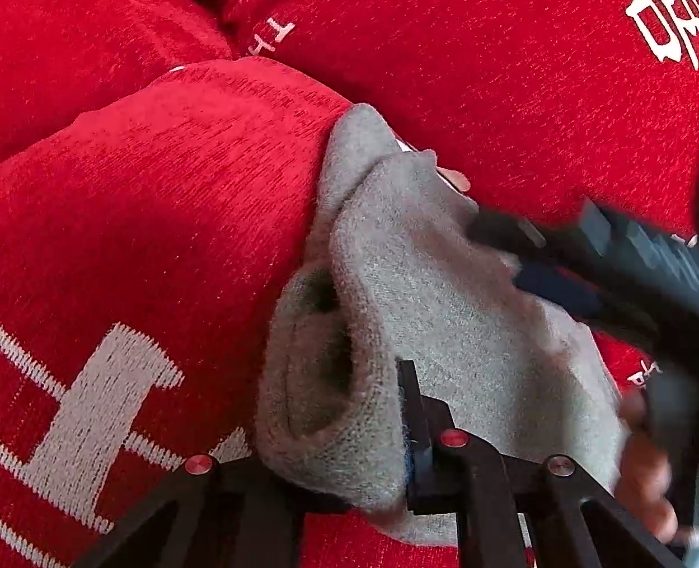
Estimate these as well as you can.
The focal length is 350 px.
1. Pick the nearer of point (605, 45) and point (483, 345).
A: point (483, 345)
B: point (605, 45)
A
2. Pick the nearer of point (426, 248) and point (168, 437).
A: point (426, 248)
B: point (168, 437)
B
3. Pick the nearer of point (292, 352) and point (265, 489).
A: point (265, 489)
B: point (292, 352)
A
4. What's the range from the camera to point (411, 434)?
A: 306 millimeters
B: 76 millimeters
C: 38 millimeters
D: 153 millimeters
B
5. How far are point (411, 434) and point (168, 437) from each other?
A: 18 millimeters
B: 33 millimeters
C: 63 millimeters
C
